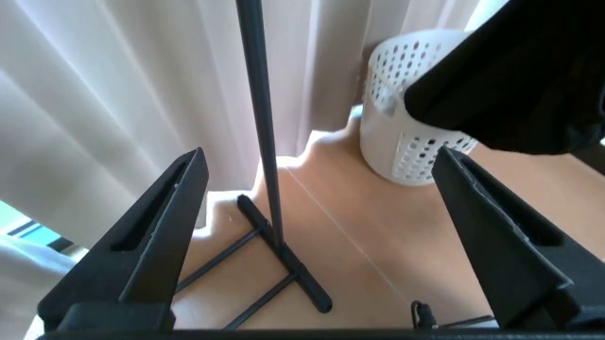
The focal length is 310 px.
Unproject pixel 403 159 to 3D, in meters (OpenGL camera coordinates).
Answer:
(0.282, 0.031, -0.843)

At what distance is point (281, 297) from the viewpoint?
31.72 inches

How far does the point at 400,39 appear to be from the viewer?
2.930ft

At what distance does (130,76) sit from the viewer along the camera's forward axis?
1.594 feet

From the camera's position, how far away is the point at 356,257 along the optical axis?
86.5cm

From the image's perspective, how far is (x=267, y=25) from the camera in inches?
23.91

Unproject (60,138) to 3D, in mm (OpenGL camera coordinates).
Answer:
(-378, 51, -486)

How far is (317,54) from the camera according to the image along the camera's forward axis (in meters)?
0.785

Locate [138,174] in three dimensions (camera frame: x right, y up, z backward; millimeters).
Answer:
(-313, -7, -599)

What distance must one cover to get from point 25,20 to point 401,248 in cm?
88.8

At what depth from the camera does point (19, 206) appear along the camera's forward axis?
45.4 cm

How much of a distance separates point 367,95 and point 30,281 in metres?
0.853

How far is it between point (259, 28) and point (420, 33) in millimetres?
779

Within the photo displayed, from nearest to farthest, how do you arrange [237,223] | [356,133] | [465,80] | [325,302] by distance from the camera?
1. [465,80]
2. [325,302]
3. [237,223]
4. [356,133]

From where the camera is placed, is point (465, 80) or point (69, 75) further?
point (465, 80)

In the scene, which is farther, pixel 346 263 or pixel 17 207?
pixel 346 263

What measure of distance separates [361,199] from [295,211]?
0.209 meters

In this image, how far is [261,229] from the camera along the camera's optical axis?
87.6cm

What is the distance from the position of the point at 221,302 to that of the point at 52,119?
564 mm

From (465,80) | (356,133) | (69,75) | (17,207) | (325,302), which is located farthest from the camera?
(356,133)

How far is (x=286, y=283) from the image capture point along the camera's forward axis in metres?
0.811

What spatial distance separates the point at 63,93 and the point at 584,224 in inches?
52.03

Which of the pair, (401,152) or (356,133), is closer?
(401,152)
